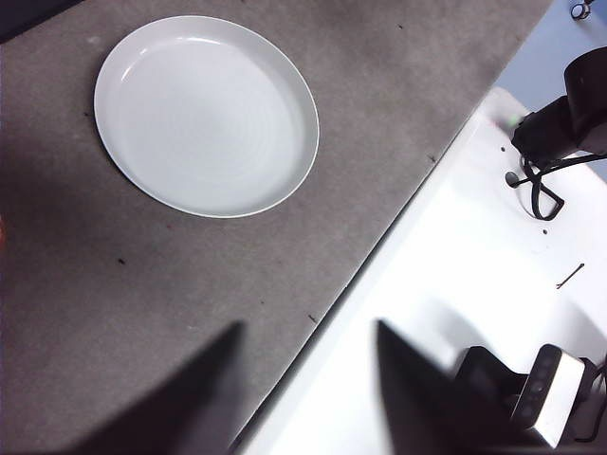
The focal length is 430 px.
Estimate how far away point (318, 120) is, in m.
0.405
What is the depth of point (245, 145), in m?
0.384
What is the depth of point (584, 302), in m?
0.486
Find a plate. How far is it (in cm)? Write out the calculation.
Pixel: (206, 114)
Endpoints: (102, 64), (310, 168)
Size in pixels = sqrt((310 - 102)^2 + (168 - 64)^2) = 233 px
True size ≈ 18.7 cm
Depth = focal length * true size / size in pixels = 430 * 18.7 / 233 = 34.5 cm
